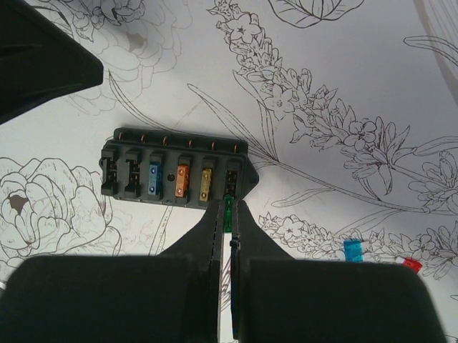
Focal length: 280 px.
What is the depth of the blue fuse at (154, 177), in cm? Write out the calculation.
Actual size ≈ 2.0 cm
Edge pixels: (154, 162), (154, 194)
Size in the image = 194 − 162 = 32 px
Depth = focal length × actual size / size in the image = 280 × 2.0 / 32 = 17.5 cm
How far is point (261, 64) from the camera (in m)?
0.190
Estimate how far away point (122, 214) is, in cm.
21.7
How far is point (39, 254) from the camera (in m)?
0.227
